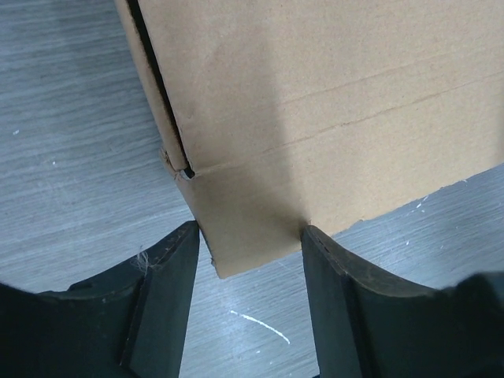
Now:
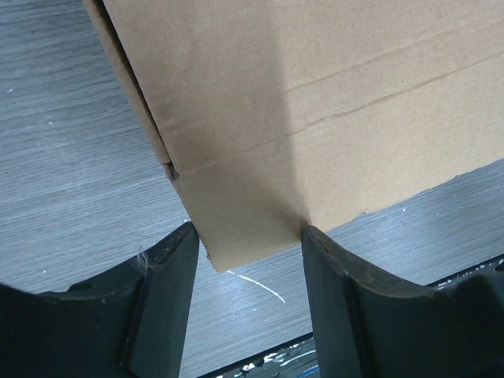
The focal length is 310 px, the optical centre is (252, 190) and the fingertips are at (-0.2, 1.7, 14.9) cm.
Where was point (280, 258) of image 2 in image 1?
[285, 295]
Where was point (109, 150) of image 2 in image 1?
[112, 188]
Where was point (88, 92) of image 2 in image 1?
[93, 133]
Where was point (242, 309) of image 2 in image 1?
[245, 351]
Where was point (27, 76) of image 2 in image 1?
[34, 118]
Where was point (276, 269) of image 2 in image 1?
[280, 307]
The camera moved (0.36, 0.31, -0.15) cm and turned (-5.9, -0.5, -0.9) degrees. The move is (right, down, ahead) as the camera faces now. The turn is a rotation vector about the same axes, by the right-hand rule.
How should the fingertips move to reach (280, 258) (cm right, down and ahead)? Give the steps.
Same point in image 1: (285, 295)
Lens distortion: small
Corrected for the turn = (285, 295) rotated by (5.9, 0.5, 0.9) degrees = (285, 261)
Disparity in x = 285 − 280 = 5 px, too small to triangulate
Estimated depth ≈ 26.9 cm
Right of the camera = (x − centre x) × depth ÷ focal length = (280 − 252) × 26.9 ÷ 310 = 2.4 cm
Down from the camera = (y − centre y) × depth ÷ focal length = (258 − 190) × 26.9 ÷ 310 = 5.9 cm
Offset = (right, down, depth) − fingertips = (2.4, 5.9, 26.9) − (-0.2, 1.7, 14.9) = (2.6, 4.2, 12.0) cm
Between the fingers? no
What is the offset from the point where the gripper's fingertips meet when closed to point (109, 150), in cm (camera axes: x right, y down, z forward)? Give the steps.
Same point in image 1: (112, 188)
Lens distortion: small
Corrected for the turn = (112, 188) rotated by (5.9, 0.5, 0.9) degrees = (115, 154)
Disparity in x = 115 − 109 = 6 px, too small to triangulate
Estimated depth ≈ 18.2 cm
Right of the camera = (x − centre x) × depth ÷ focal length = (109 − 252) × 18.2 ÷ 310 = -8.4 cm
Down from the camera = (y − centre y) × depth ÷ focal length = (150 − 190) × 18.2 ÷ 310 = -2.3 cm
Offset = (right, down, depth) − fingertips = (-8.4, -2.3, 18.2) − (-0.2, 1.7, 14.9) = (-8.2, -4.0, 3.3) cm
Between the fingers? no
